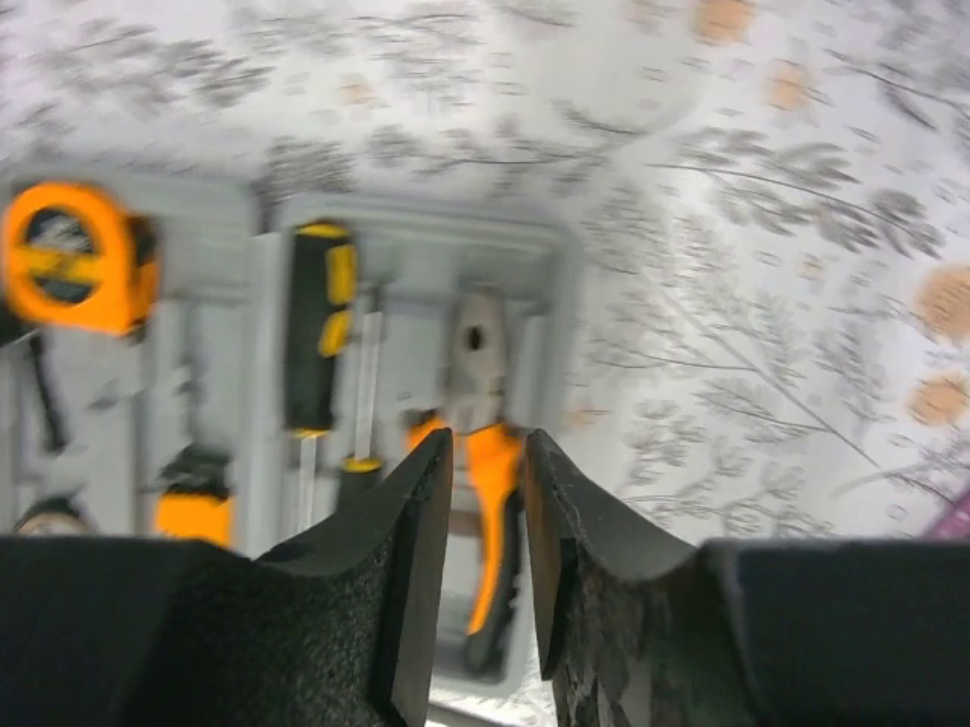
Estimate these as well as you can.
Q1. A puck slides from the round orange tape measure horizontally toward the left border of the image. Will it go over the image's central vertical line?
A1. no

Q2. If a pan meant to centre the round orange tape measure went the wrong way, which edge of the view would the round orange tape measure drift toward, left or right?
A2. left

